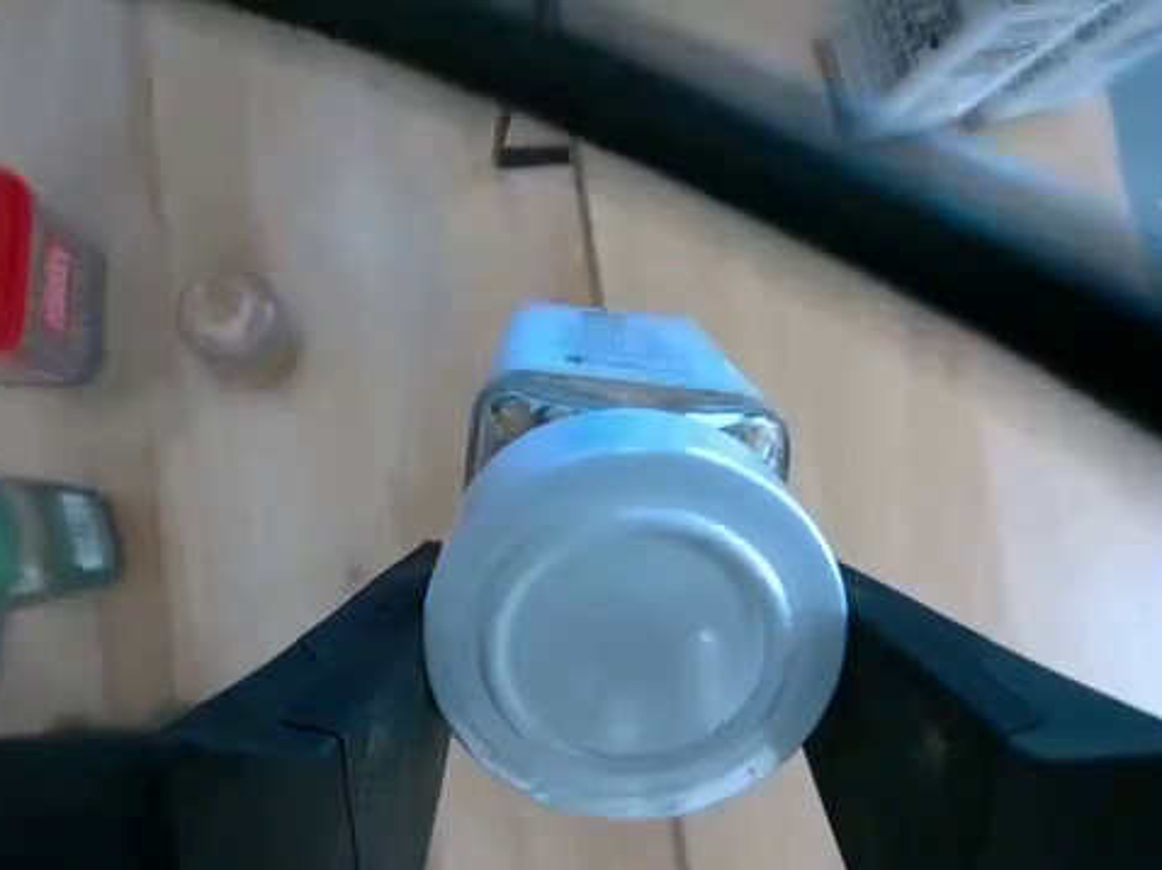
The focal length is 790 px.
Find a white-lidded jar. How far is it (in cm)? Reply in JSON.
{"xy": [635, 623], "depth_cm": 8.1}
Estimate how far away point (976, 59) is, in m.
0.23
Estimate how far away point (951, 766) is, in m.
0.07
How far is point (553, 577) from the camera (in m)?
0.08
